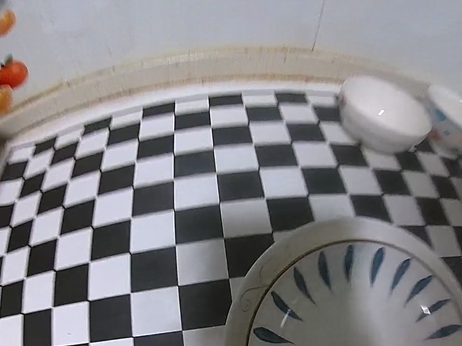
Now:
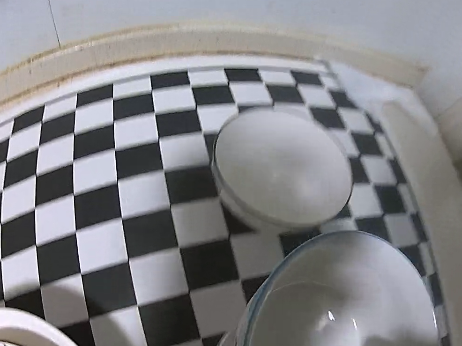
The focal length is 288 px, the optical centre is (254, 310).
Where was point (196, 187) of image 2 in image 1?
[449, 190]
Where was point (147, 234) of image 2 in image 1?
[431, 211]
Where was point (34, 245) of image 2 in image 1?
[346, 193]
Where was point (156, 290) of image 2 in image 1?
[445, 249]
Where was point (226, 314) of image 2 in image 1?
out of view
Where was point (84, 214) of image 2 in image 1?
[385, 184]
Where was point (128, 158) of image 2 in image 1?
[401, 156]
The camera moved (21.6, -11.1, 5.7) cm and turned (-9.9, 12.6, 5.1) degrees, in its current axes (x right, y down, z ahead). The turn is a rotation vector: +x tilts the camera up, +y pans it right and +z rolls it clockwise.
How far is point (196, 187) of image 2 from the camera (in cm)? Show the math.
In image 1: (449, 190)
Lens distortion: too large to triangulate
Depth: about 23.2 cm
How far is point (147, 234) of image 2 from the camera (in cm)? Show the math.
In image 1: (431, 211)
Lens distortion: too large to triangulate
Depth: about 22.0 cm
